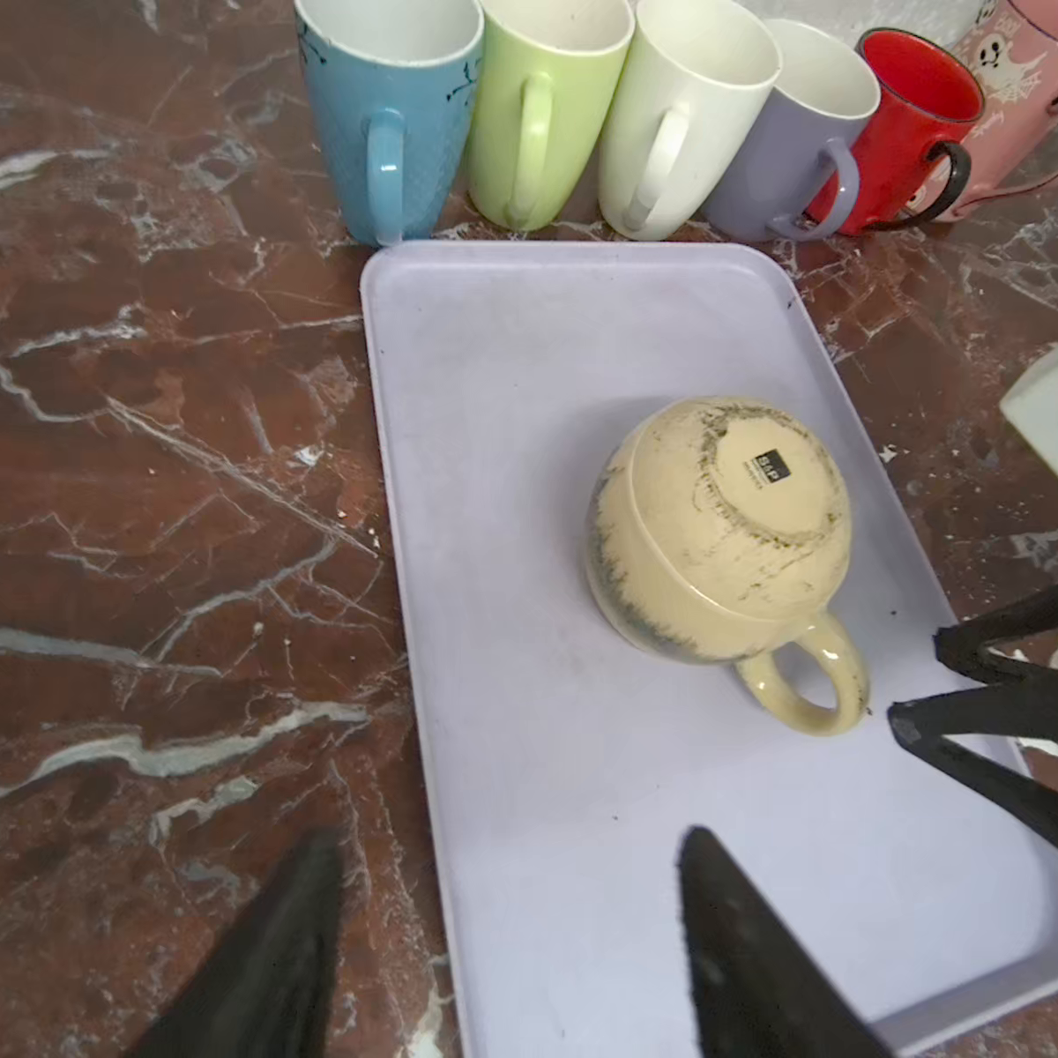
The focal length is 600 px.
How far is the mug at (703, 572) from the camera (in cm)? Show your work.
Real size ~ 9.4 cm
Edges: (588, 584), (850, 558)
Apparent size = sqrt((850 - 588)**2 + (584 - 558)**2) = 263 px
Distance from the camera = focal length * real size / apparent size = 600 * 9.4 / 263 = 21.4 cm
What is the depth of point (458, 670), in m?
0.251
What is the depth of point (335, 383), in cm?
29.9
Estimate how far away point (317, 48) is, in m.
0.248
